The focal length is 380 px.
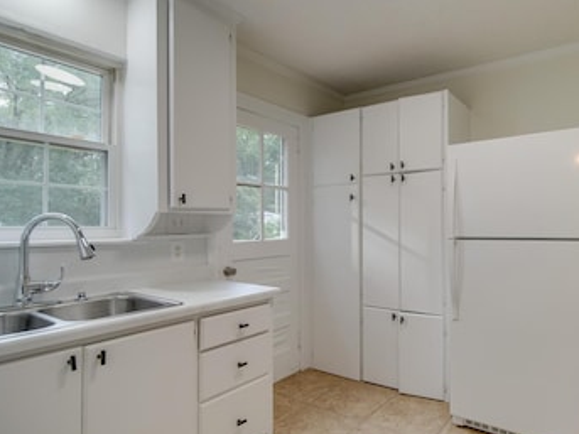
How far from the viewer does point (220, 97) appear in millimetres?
2191

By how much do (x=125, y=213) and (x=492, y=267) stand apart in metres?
1.99

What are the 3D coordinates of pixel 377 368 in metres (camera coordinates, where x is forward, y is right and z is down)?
(2.73, 0.69, 1.14)

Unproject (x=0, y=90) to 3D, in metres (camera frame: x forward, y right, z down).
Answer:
(1.99, -1.20, -0.55)

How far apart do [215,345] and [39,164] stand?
45.9 inches

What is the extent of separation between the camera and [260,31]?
97.7 inches

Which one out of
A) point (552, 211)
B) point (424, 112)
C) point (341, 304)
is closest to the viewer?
point (552, 211)

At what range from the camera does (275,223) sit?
9.86 feet

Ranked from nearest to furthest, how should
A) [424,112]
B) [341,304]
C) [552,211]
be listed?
[552,211] < [424,112] < [341,304]

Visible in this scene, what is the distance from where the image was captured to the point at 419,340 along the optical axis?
2.49 metres

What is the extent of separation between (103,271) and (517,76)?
289cm

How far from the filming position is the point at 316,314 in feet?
10.3

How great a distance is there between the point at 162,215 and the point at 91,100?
2.34 feet

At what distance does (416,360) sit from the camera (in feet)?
8.21

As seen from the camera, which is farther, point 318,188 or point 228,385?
point 318,188

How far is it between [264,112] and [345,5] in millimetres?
979

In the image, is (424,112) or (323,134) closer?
(424,112)

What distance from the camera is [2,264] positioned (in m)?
1.86

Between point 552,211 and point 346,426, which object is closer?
point 552,211

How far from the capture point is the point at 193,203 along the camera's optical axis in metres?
2.10

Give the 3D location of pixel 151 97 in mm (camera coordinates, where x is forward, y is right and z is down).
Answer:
(2057, -626, -584)

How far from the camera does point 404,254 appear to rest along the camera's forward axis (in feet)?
8.44

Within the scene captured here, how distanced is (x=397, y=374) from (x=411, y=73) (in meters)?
2.31
